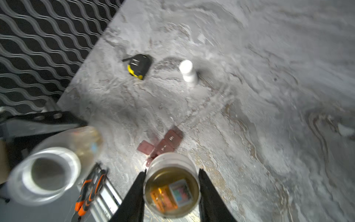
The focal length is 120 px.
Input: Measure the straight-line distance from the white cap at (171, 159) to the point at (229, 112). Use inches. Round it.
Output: The distance is about 10 inches.
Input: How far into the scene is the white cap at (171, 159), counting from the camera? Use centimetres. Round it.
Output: The white cap at (171, 159) sits about 9 centimetres away.
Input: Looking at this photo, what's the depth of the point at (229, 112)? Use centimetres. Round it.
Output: Maybe 30 centimetres.
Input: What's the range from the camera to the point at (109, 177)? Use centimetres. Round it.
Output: I'd say 36 centimetres.
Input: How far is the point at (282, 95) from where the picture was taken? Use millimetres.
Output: Close to 267 millimetres.
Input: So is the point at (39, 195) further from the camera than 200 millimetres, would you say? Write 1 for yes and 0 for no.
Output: 0
